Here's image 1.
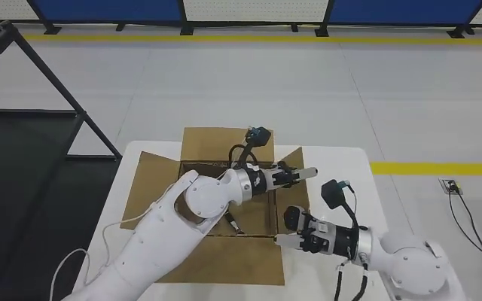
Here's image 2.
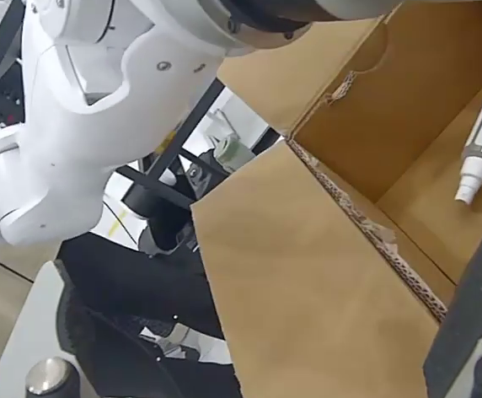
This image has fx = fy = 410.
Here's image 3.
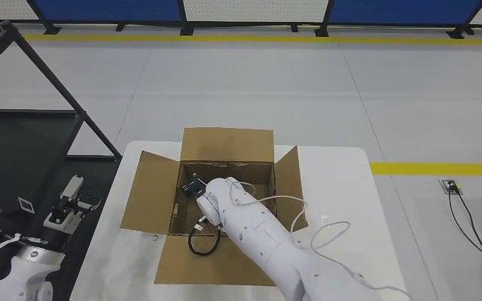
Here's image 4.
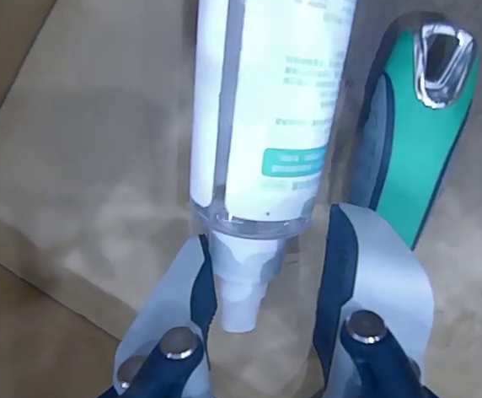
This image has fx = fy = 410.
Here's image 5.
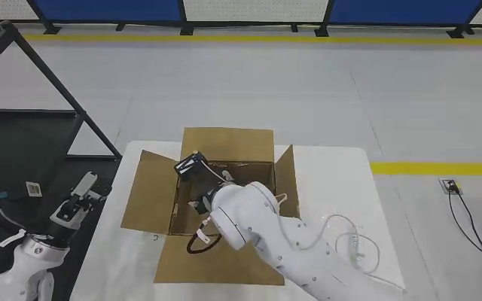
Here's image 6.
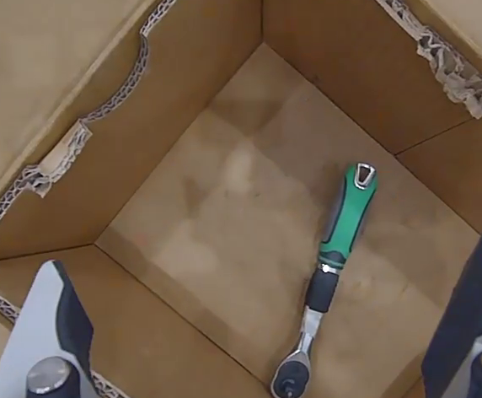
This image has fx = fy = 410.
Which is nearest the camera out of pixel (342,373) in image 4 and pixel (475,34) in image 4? pixel (342,373) in image 4
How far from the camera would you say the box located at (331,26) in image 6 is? 0.234m
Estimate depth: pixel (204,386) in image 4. 0.088m
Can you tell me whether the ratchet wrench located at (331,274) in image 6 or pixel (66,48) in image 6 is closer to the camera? pixel (66,48) in image 6
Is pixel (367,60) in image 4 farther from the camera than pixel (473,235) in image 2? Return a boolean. false
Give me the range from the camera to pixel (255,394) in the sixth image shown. 0.311m
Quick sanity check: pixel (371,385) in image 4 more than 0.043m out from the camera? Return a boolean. true
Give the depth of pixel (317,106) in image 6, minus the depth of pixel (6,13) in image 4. 0.220m
